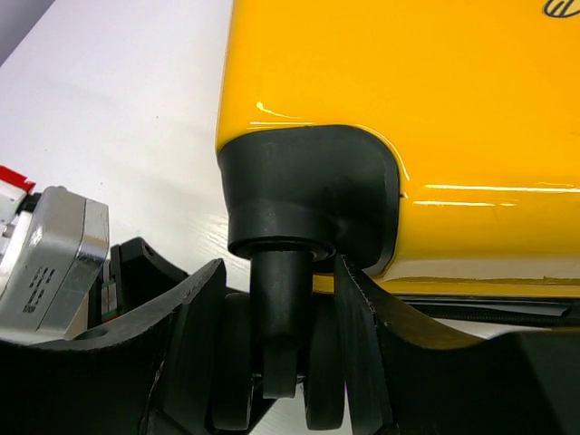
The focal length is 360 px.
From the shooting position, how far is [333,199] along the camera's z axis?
13.8 cm

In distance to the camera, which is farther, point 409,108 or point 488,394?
point 409,108

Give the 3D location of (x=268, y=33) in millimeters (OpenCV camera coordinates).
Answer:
(-10, -78, 148)

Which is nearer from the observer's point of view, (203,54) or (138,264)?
(138,264)

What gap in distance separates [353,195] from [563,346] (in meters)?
0.108

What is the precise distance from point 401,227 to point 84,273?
0.411 ft

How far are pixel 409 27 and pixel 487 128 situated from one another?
0.172 feet

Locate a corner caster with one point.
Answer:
[321, 381]

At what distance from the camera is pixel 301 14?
5.89 inches

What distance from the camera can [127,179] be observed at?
0.414m

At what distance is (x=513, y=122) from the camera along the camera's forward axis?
0.139 meters

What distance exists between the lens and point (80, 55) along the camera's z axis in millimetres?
491

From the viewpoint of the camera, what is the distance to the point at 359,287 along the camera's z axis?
107 millimetres

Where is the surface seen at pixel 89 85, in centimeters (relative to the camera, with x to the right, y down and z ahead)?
(-26.9, -17.9, 47.1)

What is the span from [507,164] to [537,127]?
20 mm

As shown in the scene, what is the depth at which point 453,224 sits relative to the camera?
140 mm

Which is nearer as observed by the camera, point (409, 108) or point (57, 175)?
point (409, 108)

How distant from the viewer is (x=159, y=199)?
399 mm
